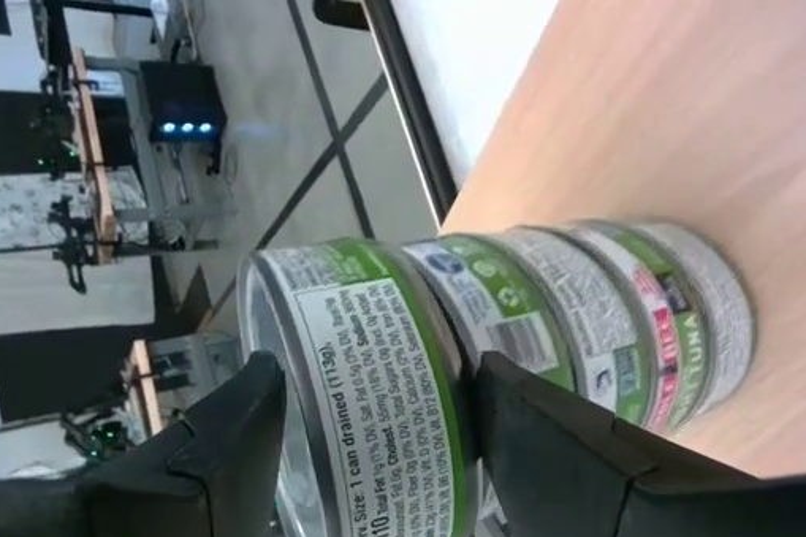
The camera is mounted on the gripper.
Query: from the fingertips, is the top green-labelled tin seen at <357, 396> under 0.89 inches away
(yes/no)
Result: Yes
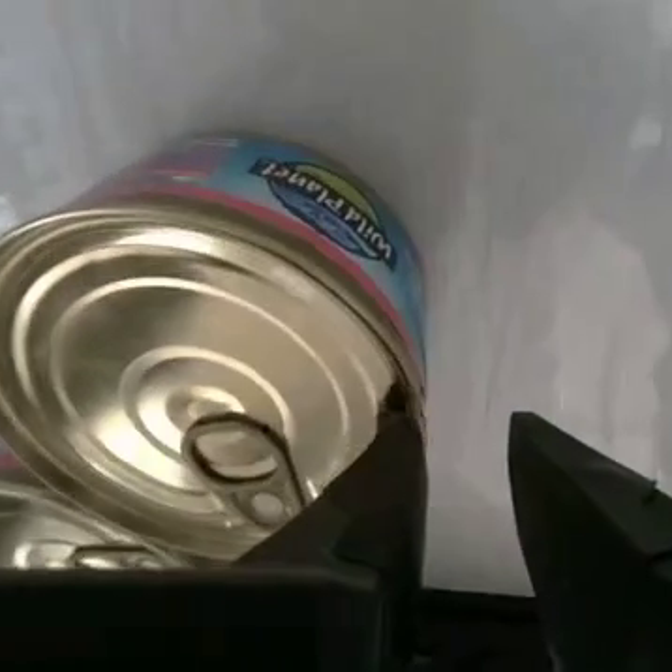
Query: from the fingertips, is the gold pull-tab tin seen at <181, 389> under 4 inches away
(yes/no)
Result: Yes
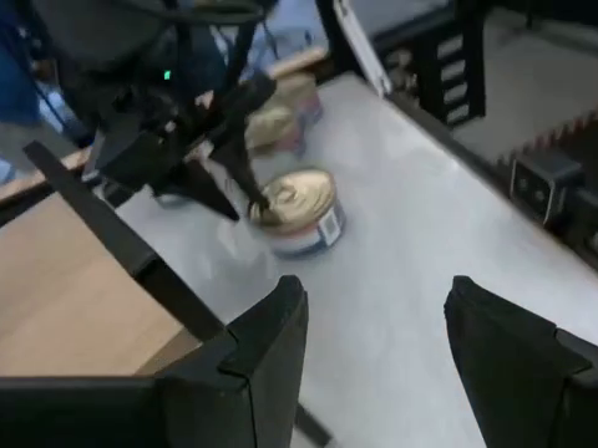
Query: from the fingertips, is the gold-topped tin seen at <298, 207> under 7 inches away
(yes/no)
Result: No
